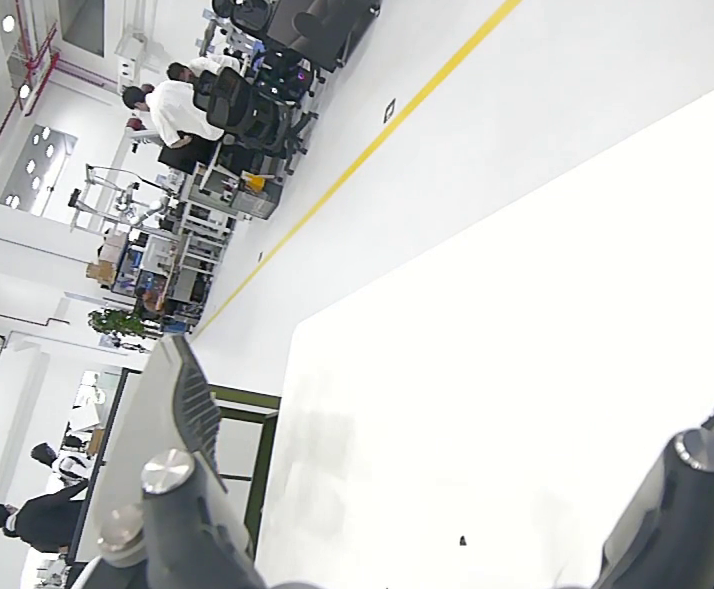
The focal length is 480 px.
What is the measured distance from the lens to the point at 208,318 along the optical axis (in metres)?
4.791

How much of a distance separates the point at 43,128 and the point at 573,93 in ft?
22.165

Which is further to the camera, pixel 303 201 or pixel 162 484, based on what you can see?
pixel 303 201

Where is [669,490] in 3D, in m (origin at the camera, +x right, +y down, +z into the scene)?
(0.047, 0.030, 0.063)

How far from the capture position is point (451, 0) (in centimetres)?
212.1

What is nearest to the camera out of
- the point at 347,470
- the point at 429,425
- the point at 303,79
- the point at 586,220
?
the point at 586,220

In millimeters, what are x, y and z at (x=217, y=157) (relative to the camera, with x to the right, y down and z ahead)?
(-980, -976, 3640)

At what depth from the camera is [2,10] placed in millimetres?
6065

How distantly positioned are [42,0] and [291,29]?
5.143m

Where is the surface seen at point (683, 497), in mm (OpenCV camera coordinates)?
(48, 30, 61)

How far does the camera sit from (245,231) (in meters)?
4.472

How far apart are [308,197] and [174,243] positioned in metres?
1.971

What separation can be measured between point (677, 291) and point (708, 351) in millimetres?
42

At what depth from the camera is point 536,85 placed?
1.426 meters

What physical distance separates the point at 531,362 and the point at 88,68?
24.947 feet

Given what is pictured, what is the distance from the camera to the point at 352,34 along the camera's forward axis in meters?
3.180

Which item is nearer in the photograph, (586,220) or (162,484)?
(162,484)

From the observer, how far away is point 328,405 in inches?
26.76

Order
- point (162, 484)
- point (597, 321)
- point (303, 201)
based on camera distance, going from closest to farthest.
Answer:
point (162, 484), point (597, 321), point (303, 201)

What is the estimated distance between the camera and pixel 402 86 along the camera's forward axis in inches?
91.72

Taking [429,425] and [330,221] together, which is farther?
[330,221]

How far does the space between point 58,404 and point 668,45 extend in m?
6.545

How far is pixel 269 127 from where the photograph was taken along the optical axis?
11.132ft
